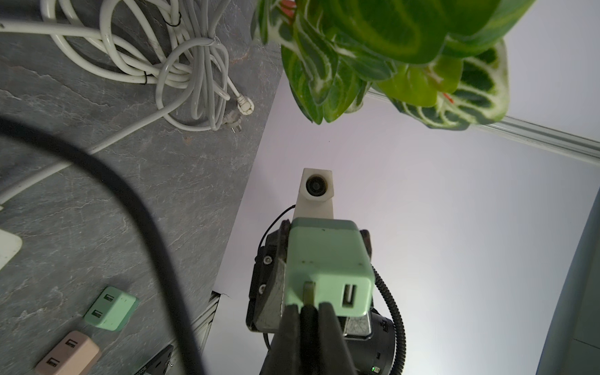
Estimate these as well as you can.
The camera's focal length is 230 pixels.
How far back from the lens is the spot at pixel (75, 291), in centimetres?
25.9cm.
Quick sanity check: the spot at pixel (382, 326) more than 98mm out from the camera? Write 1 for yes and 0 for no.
1
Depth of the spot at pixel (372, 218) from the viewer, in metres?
0.688m.
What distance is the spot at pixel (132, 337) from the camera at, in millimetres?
379mm.
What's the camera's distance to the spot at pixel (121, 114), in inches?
9.7in.
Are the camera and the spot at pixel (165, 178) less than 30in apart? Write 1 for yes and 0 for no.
1
